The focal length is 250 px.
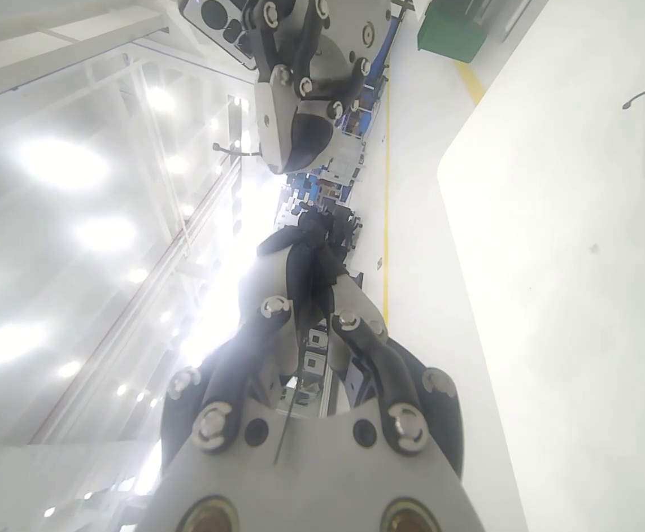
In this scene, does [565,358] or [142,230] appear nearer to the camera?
[565,358]

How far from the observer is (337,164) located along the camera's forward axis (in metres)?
6.221

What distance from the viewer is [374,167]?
15.320ft

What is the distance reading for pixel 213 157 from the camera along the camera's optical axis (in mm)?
10586

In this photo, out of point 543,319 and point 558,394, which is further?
point 543,319

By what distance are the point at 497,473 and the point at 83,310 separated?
11642mm

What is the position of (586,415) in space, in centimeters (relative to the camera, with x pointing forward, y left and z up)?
(26.3, -25.7, -14.5)

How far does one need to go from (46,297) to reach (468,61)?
1102.4 centimetres

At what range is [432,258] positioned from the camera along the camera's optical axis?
1907 millimetres

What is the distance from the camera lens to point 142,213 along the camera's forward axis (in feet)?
29.573

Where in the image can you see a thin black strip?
[289, 415]

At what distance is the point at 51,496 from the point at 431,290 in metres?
17.273

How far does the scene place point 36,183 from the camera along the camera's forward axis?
5.842m

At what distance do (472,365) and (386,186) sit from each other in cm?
284.7

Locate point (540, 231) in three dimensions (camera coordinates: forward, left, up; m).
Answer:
(0.360, -0.303, 0.050)

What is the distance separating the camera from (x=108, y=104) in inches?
260.36

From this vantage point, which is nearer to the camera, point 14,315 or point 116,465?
point 14,315

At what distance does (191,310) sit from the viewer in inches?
473.12
